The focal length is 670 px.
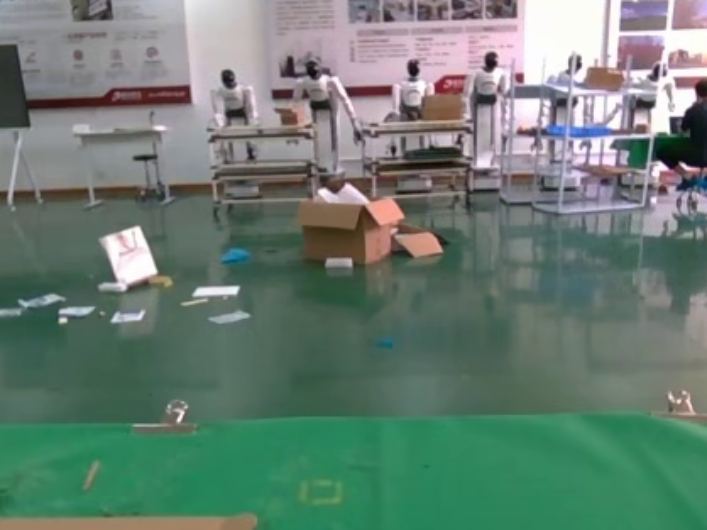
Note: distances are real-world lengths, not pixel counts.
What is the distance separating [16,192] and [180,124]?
5.882ft

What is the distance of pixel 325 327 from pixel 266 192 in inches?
130.94

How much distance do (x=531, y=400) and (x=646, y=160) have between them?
4.14m

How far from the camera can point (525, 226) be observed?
18.401ft

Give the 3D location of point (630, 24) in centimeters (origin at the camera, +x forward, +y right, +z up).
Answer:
(627.5, 259.4, 224.5)

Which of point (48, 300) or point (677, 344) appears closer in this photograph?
point (677, 344)

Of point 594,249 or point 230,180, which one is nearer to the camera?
point 594,249

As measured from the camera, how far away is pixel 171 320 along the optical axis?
141.88 inches

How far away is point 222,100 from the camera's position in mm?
6584

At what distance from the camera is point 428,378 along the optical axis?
114.84 inches

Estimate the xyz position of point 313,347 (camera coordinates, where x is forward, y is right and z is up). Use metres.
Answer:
(3.263, -0.194, -0.412)

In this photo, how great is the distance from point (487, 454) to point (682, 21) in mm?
6744

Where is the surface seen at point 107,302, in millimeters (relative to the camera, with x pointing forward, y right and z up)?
(3925, -1447, -224)

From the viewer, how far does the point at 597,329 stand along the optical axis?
11.433 ft

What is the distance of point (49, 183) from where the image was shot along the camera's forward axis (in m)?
6.73

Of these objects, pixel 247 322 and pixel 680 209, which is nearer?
pixel 247 322

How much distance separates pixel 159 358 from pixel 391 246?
2.06 metres

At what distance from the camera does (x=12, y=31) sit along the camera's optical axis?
248.97 inches

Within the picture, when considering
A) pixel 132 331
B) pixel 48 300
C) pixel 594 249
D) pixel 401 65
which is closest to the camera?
pixel 132 331

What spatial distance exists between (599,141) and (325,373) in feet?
15.49

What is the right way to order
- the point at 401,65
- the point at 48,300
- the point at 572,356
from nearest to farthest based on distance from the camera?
the point at 572,356 → the point at 48,300 → the point at 401,65

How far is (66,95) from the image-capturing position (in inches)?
256.00

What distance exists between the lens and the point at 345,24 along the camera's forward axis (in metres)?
6.54
